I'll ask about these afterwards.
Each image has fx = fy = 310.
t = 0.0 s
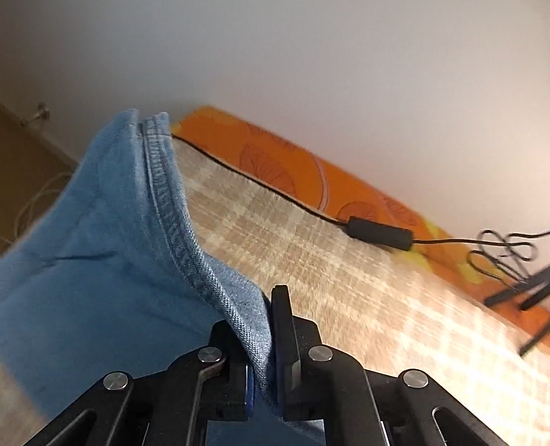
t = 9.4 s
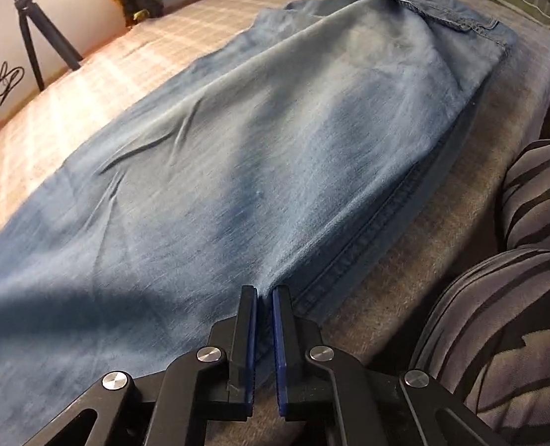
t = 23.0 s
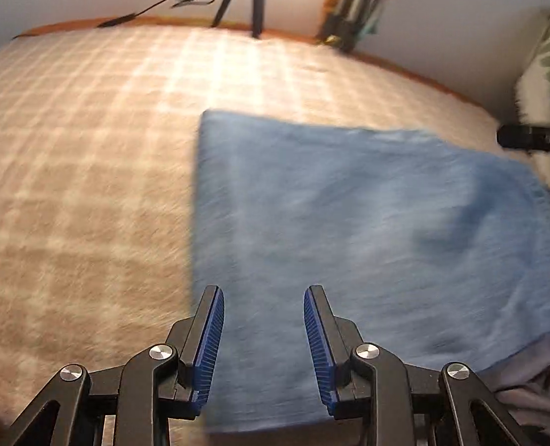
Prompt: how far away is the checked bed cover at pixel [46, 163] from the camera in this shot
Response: 19.2 cm

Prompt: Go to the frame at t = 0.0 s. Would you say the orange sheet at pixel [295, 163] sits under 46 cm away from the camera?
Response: Yes

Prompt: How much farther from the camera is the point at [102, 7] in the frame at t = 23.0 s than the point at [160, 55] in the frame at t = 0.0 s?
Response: 6.4 cm

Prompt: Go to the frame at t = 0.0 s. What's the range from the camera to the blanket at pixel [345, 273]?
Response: 24.0 cm

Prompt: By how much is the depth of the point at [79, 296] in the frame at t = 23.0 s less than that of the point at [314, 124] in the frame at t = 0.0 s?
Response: 16.5 cm

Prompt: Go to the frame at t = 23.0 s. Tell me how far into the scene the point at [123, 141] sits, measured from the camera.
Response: 22.5 cm

